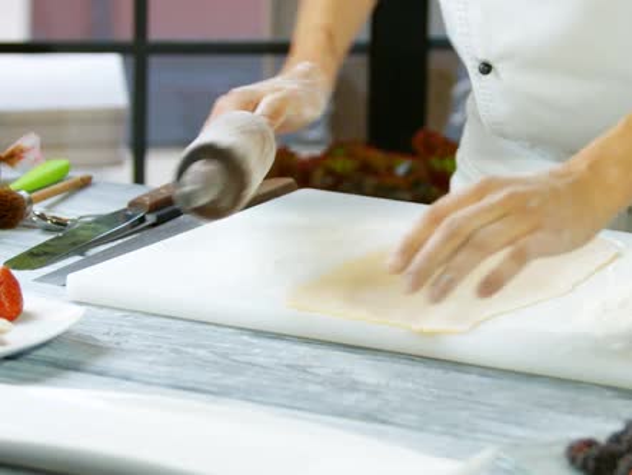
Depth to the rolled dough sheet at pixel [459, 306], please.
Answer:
1.75 m
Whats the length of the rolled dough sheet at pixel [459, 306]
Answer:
0.27 m
